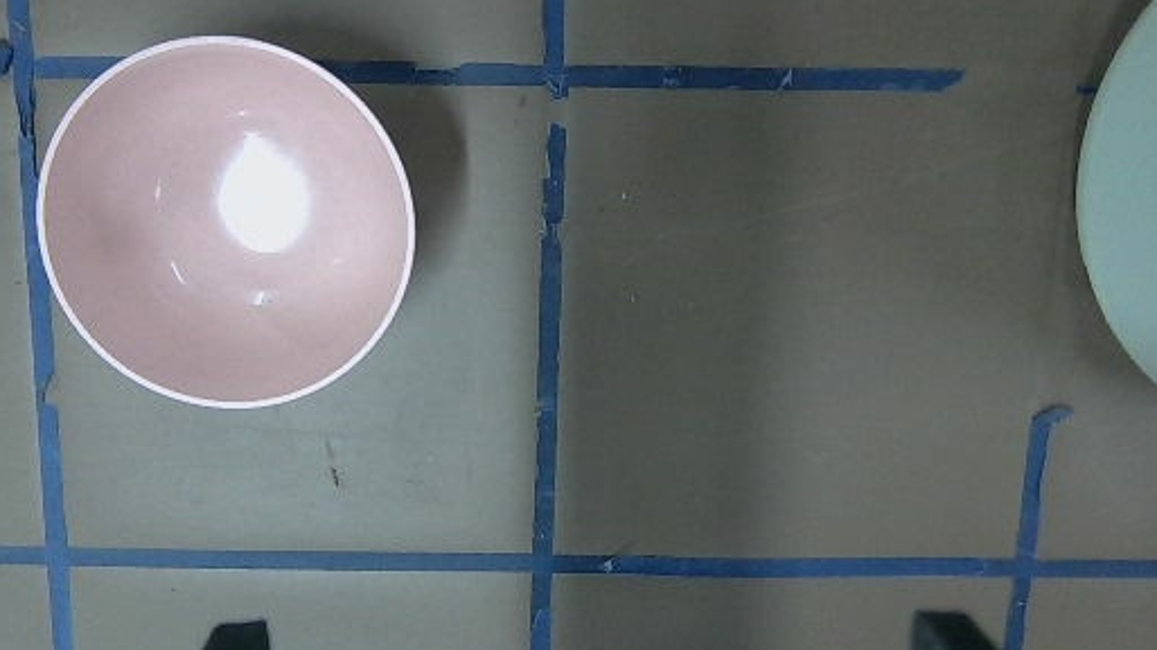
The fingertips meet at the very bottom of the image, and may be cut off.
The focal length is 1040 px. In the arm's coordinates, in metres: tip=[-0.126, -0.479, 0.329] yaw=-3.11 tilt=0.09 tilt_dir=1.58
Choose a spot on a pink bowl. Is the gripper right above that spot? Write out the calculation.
Pink bowl: pixel (228, 220)
Spot straight below the gripper: (530, 254)
Error right in the image ≈ -0.138 m
Error up in the image ≈ 0.018 m
Image right, in the arm's axes = (cos(yaw), sin(yaw)) = (cos(-3.11), sin(-3.11)) = (-1.000, -0.032)
Image up, in the arm's axes = (-sin(yaw), cos(yaw)) = (0.032, -1.000)
Move = error right × image right + error up × image up = -0.138 × (-1.000, -0.032) + 0.018 × (0.032, -1.000) = (0.139, -0.014) m
New position = tip + move = (-0.126, -0.479) + (0.139, -0.014) = (0.013, -0.493) m
Length of the move = √(0.139² + (-0.014)²) = 0.140 m
Lined up (within 0.02 m)? 0.140 ≥ 0.02, so no
